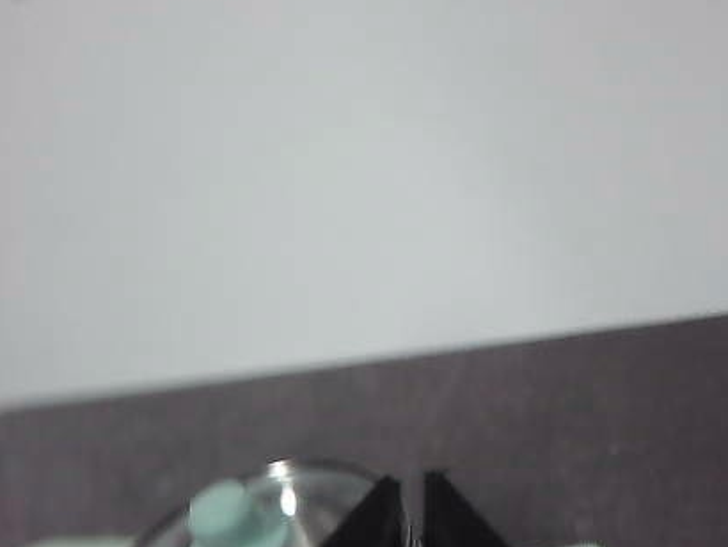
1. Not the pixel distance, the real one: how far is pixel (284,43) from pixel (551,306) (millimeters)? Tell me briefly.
The 3D distance between pixel (284,43) and pixel (551,306) comes to 367mm.
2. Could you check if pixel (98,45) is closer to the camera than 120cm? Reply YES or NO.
YES
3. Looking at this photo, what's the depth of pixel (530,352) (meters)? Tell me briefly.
Pixel (530,352) lies at roughly 0.784m from the camera.
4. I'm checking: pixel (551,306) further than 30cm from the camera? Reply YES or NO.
YES
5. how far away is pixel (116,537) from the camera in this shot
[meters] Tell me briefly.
The camera is separated from pixel (116,537) by 0.718m.
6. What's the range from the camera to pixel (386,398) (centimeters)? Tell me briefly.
Measured from the camera, pixel (386,398) is 78.8cm away.
